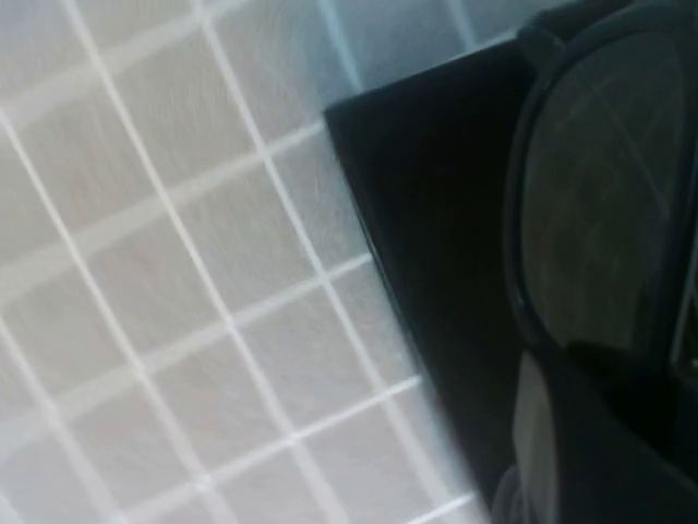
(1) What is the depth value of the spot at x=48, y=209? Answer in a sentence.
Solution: That's 10.3 inches.
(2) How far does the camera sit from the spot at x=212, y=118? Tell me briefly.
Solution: Roughly 10.0 inches from the viewpoint.
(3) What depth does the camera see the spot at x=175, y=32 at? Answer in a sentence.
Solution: The depth is 9.9 inches.
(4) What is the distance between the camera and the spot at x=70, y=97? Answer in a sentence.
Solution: It's about 10.1 inches away.
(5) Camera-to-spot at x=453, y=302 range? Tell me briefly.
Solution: Roughly 9.7 inches.
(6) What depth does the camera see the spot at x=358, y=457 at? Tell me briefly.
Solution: Approximately 10.3 inches.
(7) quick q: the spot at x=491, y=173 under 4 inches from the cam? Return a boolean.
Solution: false
